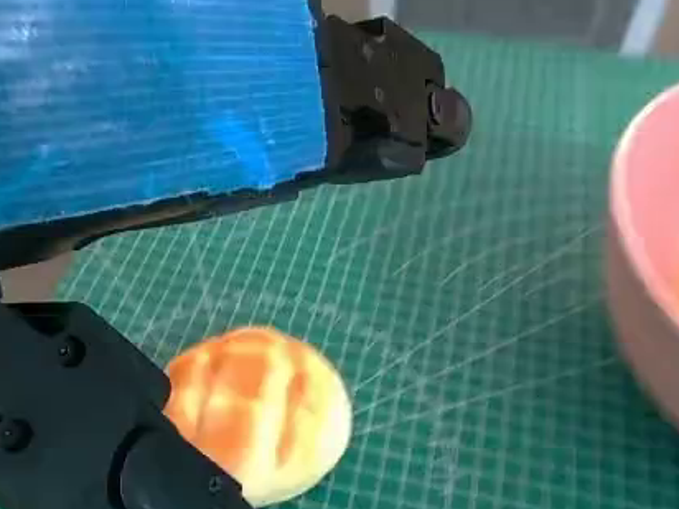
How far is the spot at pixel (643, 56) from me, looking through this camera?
45.4 cm

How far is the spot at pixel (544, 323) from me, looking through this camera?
31.3 cm

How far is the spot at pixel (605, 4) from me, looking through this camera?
119.3 cm

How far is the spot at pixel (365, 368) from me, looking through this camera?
29.8 cm

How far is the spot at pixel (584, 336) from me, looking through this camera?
30.7 cm

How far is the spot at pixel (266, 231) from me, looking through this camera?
35.5 cm

